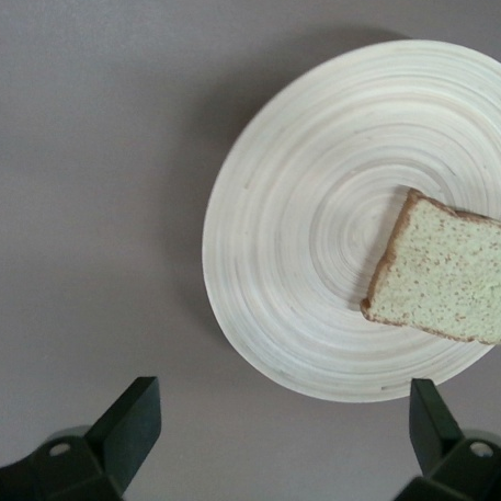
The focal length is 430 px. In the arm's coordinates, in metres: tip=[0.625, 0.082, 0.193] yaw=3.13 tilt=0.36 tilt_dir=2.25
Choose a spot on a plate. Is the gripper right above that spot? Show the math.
Plate: pixel (309, 193)
Going straight down, the gripper lands at: (243, 246)
Gap right in the picture ≈ 0.055 m
Gap up in the picture ≈ 0.034 m
Picture right, in the arm's axes = (cos(yaw), sin(yaw)) = (cos(3.13), sin(3.13)) = (-1.000, 0.012)
Picture up, in the arm's axes = (-sin(yaw), cos(yaw)) = (-0.012, -1.000)
Move = gap right · picture right + gap up · picture up = 0.055 · (-1.000, 0.012) + 0.034 · (-0.012, -1.000) = (-0.055, -0.033) m
New position = tip + move = (0.625, 0.082) + (-0.055, -0.033) = (0.570, 0.049) m
Length of the move = √((-0.055)² + (-0.033)²) = 0.064 m
Lined up (within 0.02 m)? 0.064 ≥ 0.02, so no
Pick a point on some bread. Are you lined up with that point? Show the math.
Bread: pixel (457, 281)
Going straight down, the gripper lands at: (243, 246)
Gap right in the picture ≈ 0.180 m
Gap up in the picture ≈ -0.049 m
Picture right, in the arm's axes = (cos(yaw), sin(yaw)) = (cos(3.13), sin(3.13)) = (-1.000, 0.012)
Picture up, in the arm's axes = (-sin(yaw), cos(yaw)) = (-0.012, -1.000)
Move = gap right · picture right + gap up · picture up = 0.180 · (-1.000, 0.012) + (-0.049) · (-0.012, -1.000) = (-0.179, 0.051) m
New position = tip + move = (0.625, 0.082) + (-0.179, 0.051) = (0.446, 0.133) m
Length of the move = √((-0.179)² + 0.051²) = 0.186 m
Lined up (within 0.02 m)? 0.186 ≥ 0.02, so no
